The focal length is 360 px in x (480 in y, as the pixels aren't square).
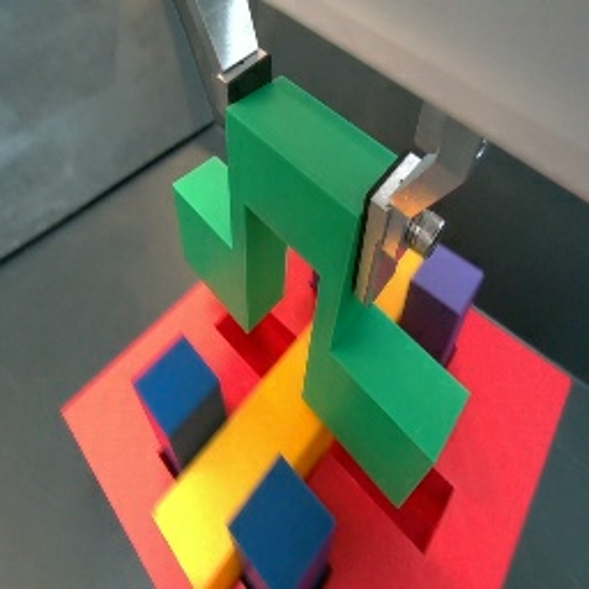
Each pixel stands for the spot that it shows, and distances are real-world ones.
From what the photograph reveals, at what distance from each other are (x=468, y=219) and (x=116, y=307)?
32.3cm

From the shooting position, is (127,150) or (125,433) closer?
(125,433)

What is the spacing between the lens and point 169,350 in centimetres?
17.7

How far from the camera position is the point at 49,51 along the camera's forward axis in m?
0.403

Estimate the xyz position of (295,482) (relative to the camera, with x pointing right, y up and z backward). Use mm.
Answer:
(3, -57, -144)

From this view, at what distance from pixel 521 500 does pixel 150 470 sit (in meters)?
0.203

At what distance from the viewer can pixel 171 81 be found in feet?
1.541

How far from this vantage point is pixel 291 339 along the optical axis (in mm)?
256

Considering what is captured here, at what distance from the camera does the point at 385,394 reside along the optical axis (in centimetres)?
14.6

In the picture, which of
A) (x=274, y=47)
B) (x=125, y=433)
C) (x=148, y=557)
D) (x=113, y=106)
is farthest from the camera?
(x=113, y=106)

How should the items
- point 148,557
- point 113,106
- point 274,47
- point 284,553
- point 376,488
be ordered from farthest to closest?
point 113,106
point 274,47
point 376,488
point 148,557
point 284,553

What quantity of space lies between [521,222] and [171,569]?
0.300 m

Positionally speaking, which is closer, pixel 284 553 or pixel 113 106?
pixel 284 553

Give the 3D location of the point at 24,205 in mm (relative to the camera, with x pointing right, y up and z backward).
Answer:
(-278, 70, -375)

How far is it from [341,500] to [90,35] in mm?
474

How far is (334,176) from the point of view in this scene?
12.0 centimetres

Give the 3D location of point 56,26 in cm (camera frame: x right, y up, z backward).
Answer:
(-26.6, 23.1, -40.9)

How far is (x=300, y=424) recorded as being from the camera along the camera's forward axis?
0.185 m

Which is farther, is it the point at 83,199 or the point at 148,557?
the point at 83,199

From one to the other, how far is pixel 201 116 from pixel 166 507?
41.4 cm

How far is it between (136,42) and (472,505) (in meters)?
0.509

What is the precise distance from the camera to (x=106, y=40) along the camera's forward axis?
435 millimetres

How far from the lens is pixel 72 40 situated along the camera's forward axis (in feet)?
1.364
